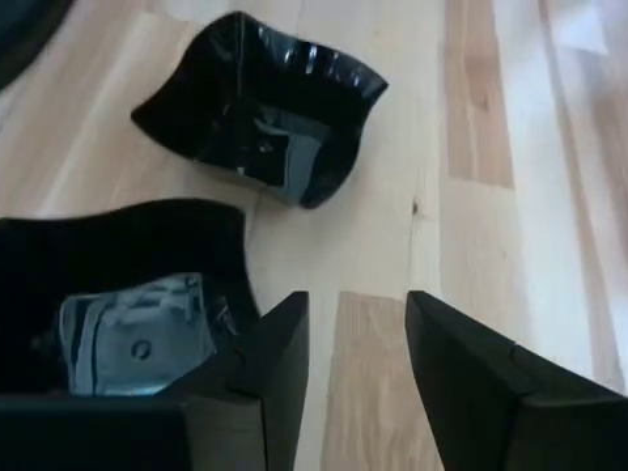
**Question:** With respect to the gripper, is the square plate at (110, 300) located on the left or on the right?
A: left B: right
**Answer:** A

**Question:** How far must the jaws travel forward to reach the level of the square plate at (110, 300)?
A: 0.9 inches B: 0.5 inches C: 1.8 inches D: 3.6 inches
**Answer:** C

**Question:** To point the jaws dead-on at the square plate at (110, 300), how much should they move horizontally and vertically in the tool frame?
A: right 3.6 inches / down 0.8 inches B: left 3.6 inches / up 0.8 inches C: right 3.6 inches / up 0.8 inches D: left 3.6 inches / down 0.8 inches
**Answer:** D

